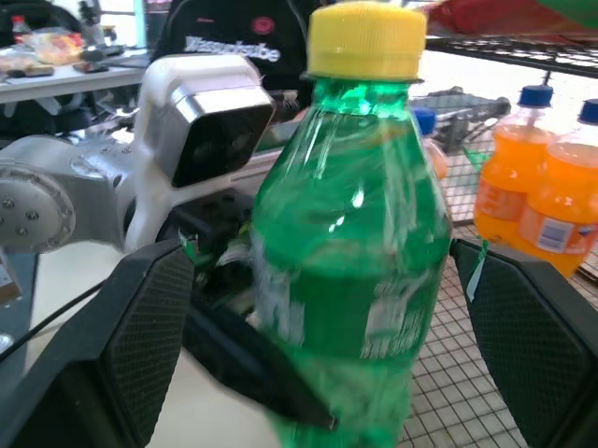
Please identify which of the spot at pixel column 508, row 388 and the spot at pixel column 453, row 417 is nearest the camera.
the spot at pixel column 508, row 388
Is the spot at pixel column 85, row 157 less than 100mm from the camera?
no
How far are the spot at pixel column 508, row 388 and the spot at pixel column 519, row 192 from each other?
330mm
